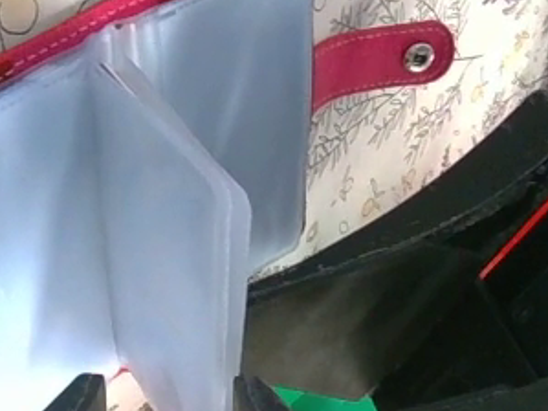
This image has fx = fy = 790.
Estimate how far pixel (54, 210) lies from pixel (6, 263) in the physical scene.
~0.6 inches

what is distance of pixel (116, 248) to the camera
~6.9 inches

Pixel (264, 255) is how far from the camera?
~9.7 inches

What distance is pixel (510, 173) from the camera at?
~8.1 inches

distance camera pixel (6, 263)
~6.1 inches

